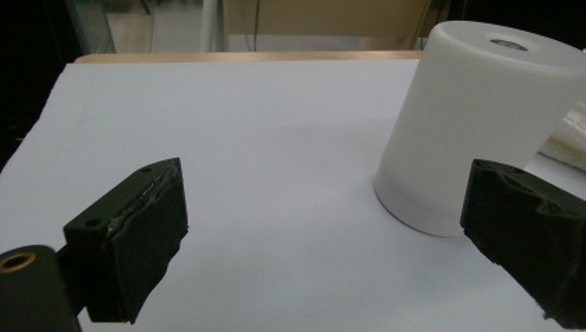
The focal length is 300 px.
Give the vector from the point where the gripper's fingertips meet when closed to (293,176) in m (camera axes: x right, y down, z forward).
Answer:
(-0.009, 0.006, 0.132)

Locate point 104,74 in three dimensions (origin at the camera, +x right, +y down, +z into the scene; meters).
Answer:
(-0.217, -0.106, 0.343)

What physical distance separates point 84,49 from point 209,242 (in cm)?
140.1

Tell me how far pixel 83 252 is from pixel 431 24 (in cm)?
216.6

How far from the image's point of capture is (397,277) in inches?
7.22

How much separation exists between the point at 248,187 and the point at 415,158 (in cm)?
12.0

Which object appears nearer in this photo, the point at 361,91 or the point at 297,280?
the point at 297,280

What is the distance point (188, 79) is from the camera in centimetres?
35.3

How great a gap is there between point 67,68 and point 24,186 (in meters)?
0.20

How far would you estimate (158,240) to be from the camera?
0.08 meters

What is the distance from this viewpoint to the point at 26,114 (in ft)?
3.68

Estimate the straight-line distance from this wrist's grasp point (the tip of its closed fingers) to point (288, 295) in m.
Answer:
0.09

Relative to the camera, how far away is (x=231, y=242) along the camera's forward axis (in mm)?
190

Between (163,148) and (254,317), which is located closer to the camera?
(254,317)

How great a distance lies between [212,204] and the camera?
0.21 meters

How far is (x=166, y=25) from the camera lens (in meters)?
2.60

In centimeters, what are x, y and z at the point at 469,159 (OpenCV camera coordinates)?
(10.1, -0.4, 17.2)

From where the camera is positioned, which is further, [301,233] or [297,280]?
[301,233]

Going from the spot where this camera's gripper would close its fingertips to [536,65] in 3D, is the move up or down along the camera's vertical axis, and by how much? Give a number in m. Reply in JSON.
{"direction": "up", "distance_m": 0.049}

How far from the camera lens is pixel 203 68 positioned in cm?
38.1

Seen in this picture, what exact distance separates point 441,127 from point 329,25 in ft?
5.54

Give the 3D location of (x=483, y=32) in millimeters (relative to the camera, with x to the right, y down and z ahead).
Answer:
(111, -78, 174)

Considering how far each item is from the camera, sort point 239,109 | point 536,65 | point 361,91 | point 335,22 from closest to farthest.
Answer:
1. point 536,65
2. point 239,109
3. point 361,91
4. point 335,22

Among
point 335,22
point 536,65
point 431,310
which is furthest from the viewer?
point 335,22

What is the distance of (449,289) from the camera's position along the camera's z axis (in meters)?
0.18

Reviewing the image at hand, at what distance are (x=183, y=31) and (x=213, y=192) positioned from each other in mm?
2735

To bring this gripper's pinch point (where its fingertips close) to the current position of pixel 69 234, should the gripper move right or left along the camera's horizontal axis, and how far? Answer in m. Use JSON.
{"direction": "left", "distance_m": 0.056}
